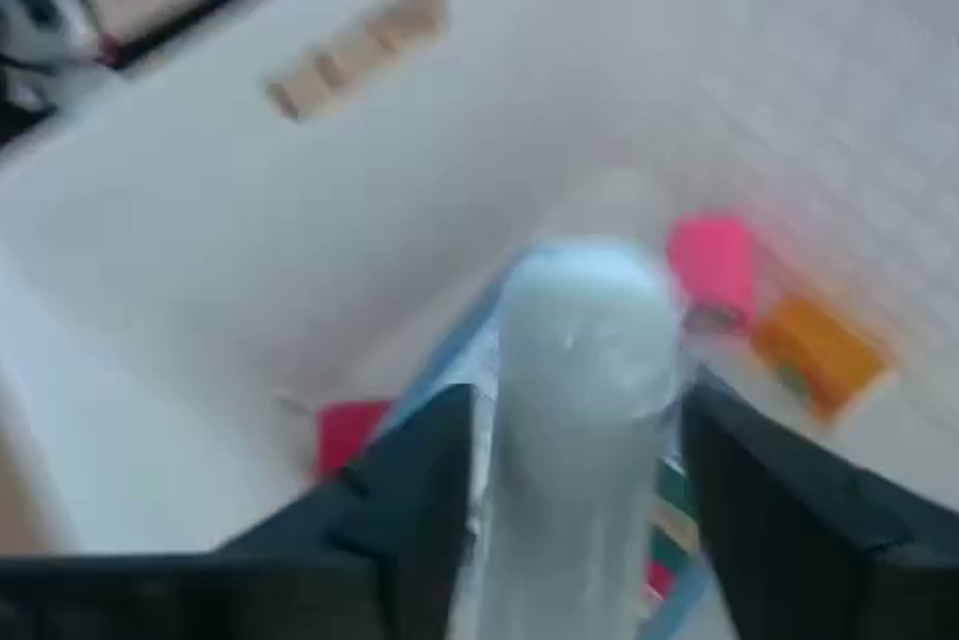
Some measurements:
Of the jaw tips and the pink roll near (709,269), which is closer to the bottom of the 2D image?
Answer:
the jaw tips
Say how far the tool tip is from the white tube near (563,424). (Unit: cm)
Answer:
0.7
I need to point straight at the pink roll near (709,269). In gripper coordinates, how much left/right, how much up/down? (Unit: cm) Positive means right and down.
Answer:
[8.6, 5.4]
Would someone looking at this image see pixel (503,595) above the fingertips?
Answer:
no
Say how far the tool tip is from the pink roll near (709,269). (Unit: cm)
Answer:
27.7
